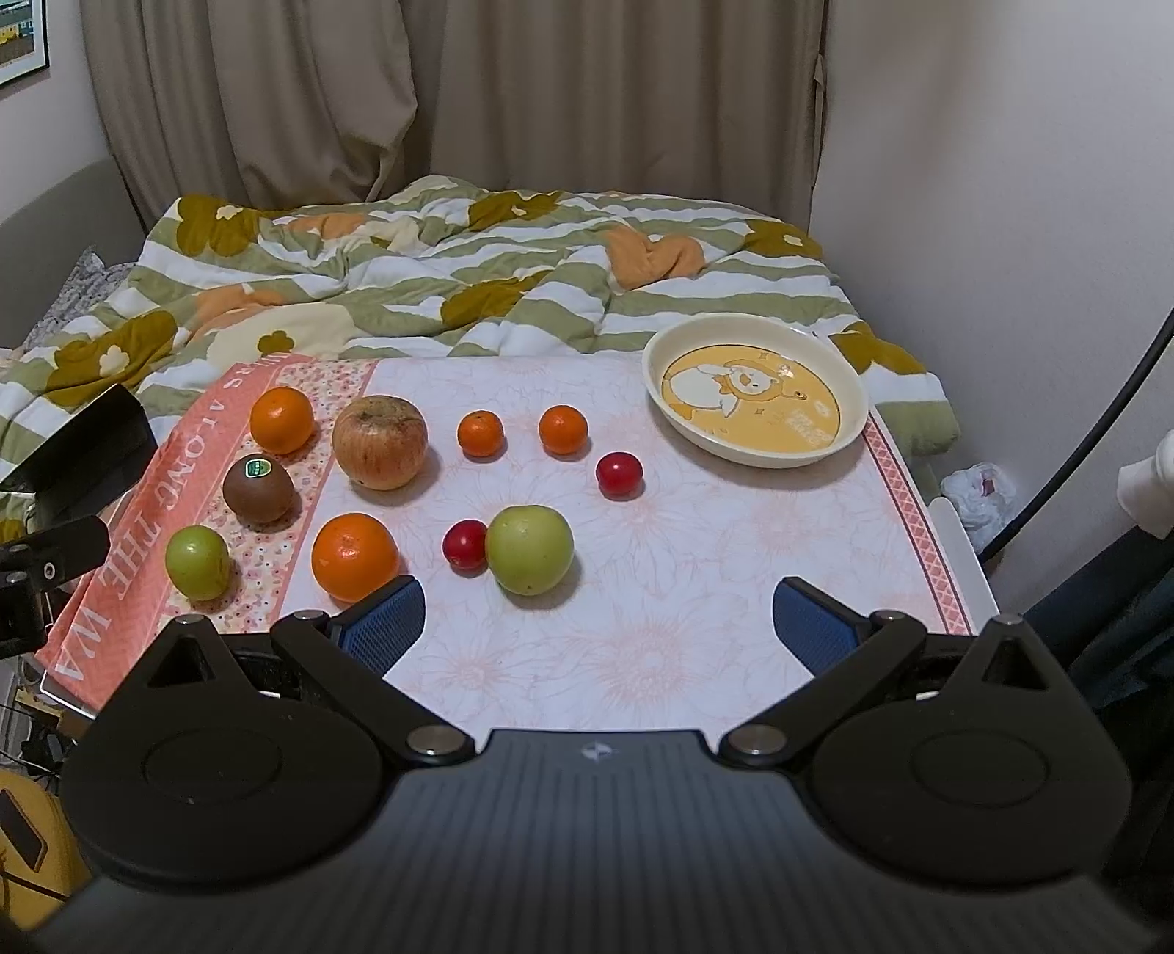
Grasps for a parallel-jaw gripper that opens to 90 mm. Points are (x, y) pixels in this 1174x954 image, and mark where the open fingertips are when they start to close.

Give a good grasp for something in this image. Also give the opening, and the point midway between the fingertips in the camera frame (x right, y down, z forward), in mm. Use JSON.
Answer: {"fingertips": [[326, 467], [438, 426]], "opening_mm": 90, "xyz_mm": [-156, -3, 382]}

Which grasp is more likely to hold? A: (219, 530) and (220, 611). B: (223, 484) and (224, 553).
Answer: A

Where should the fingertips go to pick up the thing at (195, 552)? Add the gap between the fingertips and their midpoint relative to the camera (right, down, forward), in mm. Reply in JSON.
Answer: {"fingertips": [[172, 604], [238, 538]], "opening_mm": 73, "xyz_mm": [-277, 85, 311]}

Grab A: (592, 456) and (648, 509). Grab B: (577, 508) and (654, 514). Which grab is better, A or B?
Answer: A

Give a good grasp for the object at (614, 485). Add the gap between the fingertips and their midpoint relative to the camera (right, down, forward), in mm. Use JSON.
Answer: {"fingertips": [[581, 479], [655, 485]], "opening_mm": 53, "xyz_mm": [17, 23, 398]}

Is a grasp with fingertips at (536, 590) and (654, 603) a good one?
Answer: No

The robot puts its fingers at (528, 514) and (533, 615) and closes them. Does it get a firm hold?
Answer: Yes

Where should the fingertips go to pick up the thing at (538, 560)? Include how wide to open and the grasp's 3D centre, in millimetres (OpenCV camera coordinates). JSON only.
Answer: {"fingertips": [[472, 569], [591, 555]], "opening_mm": 74, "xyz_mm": [-39, 69, 333]}

